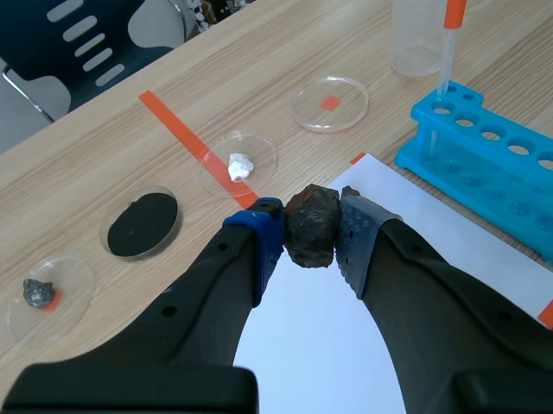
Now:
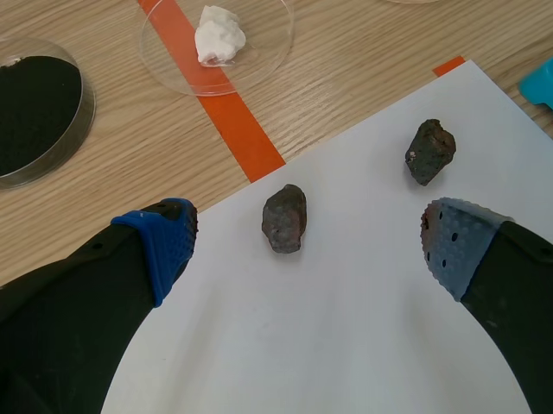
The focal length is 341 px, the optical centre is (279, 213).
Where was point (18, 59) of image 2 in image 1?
[139, 197]
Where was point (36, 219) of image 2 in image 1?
[163, 271]
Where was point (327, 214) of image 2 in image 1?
hidden
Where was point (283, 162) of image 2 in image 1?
hidden
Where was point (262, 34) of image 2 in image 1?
[261, 161]
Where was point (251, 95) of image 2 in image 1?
[260, 192]
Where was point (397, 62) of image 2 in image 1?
[331, 161]
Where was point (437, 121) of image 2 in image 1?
[349, 186]
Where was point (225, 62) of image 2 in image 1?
[245, 178]
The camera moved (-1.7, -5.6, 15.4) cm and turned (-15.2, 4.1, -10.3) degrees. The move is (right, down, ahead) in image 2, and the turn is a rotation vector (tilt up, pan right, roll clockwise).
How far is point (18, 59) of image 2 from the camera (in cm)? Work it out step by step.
Same point in image 1: (139, 197)
Lens distortion: small
Without the rotation = (139, 197) rotated by (15.2, -4.1, 10.3) degrees = (114, 71)
Disparity in x = 114 - 18 = 96 px
Pixels from centre = 114 - 279 = -165 px
Depth = (focal length * move right - pixels from centre * move ahead) / disparity = (341 * (-1.7) - (-165) * 15.4) / 96 = (-579.7 - (-2541)) / 96 = 1961.3 / 96 = 20.4 cm
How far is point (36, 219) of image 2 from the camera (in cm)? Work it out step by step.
Same point in image 1: (163, 271)
Lens distortion: small
Without the rotation = (163, 271) rotated by (15.2, -4.1, 10.3) degrees = (135, 156)
Disparity in x = 135 - 36 = 99 px
Pixels from centre = 135 - 279 = -144 px
Depth = (focal length * move right - pixels from centre * move ahead) / disparity = (341 * (-1.7) - (-144) * 15.4) / 99 = (-579.7 - (-2217.6)) / 99 = 1637.9 / 99 = 16.5 cm
